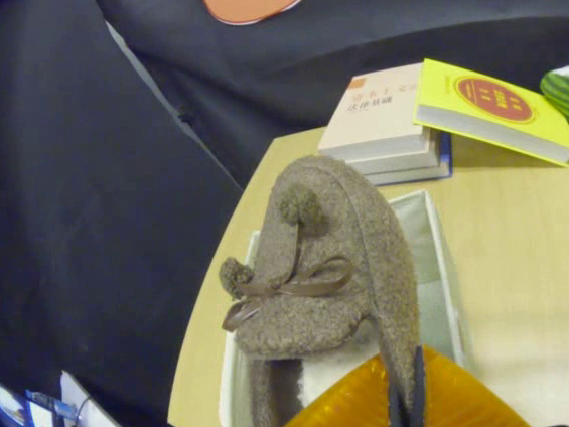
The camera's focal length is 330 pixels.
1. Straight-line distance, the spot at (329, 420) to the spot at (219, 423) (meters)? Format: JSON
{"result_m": 0.450}
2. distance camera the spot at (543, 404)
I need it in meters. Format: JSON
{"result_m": 0.203}
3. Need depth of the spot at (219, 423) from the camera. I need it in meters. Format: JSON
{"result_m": 0.408}
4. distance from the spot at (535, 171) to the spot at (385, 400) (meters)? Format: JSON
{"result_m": 0.492}
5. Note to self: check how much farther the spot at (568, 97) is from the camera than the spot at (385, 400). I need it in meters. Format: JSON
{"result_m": 0.264}
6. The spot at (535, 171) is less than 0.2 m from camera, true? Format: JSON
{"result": false}
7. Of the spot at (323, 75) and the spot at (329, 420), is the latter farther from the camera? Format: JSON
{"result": false}
